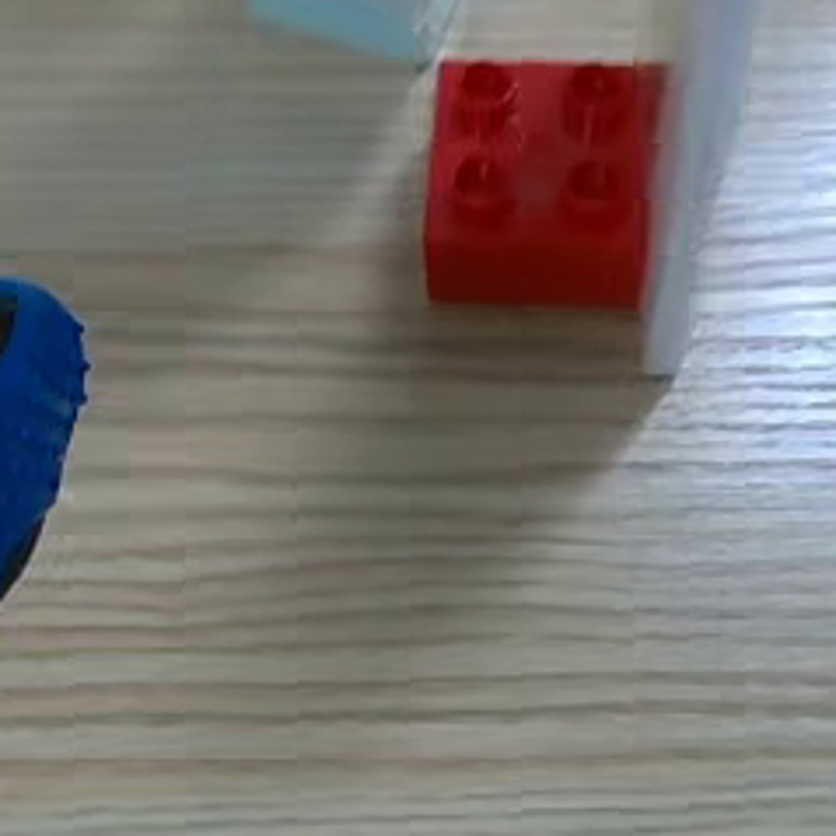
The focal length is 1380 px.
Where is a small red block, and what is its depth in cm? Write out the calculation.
Pixel: (543, 148)
Opposite edges: (537, 303), (547, 65)
Span in pixels = √((547 − 537)² + (303 − 65)²) = 238 px
Physical span ≈ 3.5 cm
Depth = focal length × physical span / span in pixels = 1380 × 3.5 / 238 = 20.3 cm
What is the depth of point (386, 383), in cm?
20.6
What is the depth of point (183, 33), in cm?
23.4
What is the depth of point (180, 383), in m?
0.206
